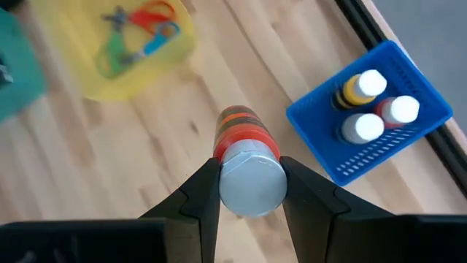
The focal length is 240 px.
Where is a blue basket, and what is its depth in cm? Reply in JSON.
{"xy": [347, 160], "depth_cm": 32.6}
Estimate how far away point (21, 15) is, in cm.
44.2
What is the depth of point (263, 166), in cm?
9.1
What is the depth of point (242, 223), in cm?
35.0
